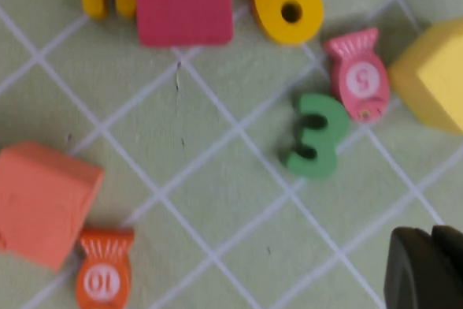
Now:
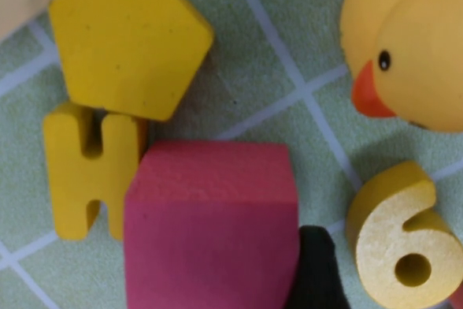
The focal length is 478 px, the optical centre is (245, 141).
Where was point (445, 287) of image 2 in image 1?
[313, 21]
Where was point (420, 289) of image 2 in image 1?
[298, 24]
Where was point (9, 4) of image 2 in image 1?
out of view
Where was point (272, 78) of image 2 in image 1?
out of view
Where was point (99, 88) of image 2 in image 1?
out of view
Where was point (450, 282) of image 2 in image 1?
[315, 17]
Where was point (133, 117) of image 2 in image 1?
out of view
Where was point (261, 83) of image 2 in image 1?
out of view
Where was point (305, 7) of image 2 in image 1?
out of view
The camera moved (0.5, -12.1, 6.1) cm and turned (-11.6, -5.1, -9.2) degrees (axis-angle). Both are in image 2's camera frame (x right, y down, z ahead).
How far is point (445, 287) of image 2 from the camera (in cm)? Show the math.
Match in image 1: (313, 21)
Lens distortion: small
Corrected for the turn = (313, 21) rotated by (11.6, 5.1, 9.2) degrees = (392, -74)
Parallax in y = -74 − 287 = -361 px
Pixels from centre = -74 − 141 = -215 px
Depth = (focal length × move down − pixels from centre × move ahead) / parallax = (478 × (-12.1) − (-215) × 6.1) / (-361) = (-5783.8 − (-1311.5)) / (-361) = -4472.3 / (-361) = 12.4 cm
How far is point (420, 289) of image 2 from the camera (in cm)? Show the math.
Match in image 1: (298, 24)
Lens distortion: small
Corrected for the turn = (298, 24) rotated by (11.6, 5.1, 9.2) degrees = (375, -73)
Parallax in y = -73 − 289 = -362 px
Pixels from centre = -73 − 141 = -214 px
Depth = (focal length × move down − pixels from centre × move ahead) / parallax = (478 × (-12.1) − (-214) × 6.1) / (-362) = (-5783.8 − (-1305.4)) / (-362) = -4478.4 / (-362) = 12.4 cm
